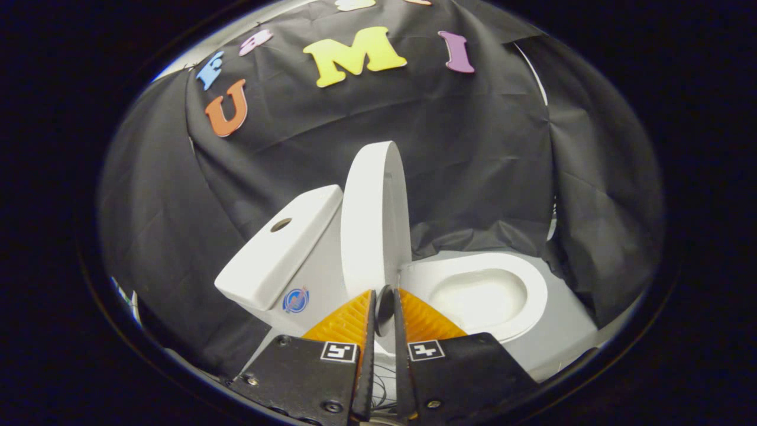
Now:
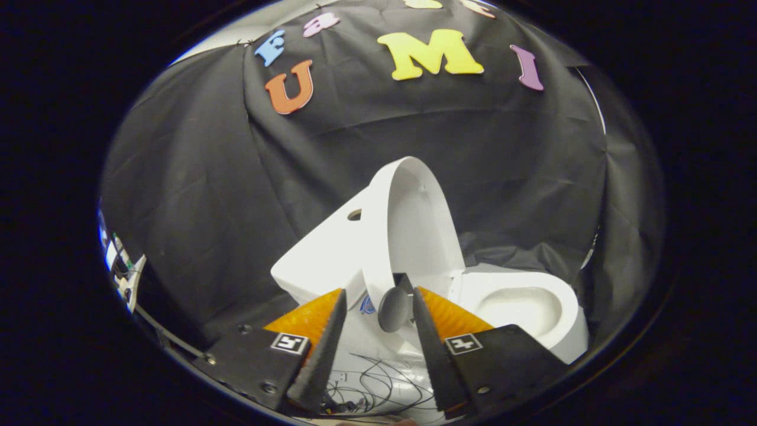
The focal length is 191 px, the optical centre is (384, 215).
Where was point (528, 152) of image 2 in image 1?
[464, 135]
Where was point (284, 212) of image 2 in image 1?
[240, 234]
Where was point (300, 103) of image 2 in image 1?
[237, 124]
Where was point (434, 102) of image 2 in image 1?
[359, 103]
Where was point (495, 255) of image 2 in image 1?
[454, 240]
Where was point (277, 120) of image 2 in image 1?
[218, 143]
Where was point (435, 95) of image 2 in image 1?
[360, 95]
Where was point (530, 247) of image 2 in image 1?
[487, 227]
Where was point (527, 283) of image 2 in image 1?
[484, 266]
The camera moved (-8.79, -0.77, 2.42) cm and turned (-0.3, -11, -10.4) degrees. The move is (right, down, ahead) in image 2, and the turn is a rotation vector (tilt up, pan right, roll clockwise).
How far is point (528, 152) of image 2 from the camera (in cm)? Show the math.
Same point in image 1: (464, 135)
Lens distortion: too large to triangulate
Estimated depth ~ 67.4 cm
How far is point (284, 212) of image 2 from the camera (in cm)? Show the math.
Same point in image 1: (240, 234)
Lens distortion: too large to triangulate
Estimated depth ~ 107.6 cm
